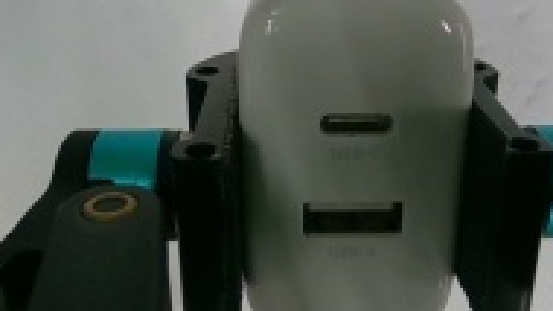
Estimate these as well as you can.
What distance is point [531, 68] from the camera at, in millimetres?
Its depth is about 241 millimetres.
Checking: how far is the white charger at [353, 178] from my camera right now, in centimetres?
Somewhere near 9.3 centimetres.
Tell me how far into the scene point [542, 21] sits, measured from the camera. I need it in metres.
About 0.234 metres from the camera.
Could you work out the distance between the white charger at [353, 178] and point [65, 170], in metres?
Around 0.042 metres.
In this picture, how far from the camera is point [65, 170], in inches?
I'd say 3.6 inches.
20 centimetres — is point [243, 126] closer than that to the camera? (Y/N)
Y
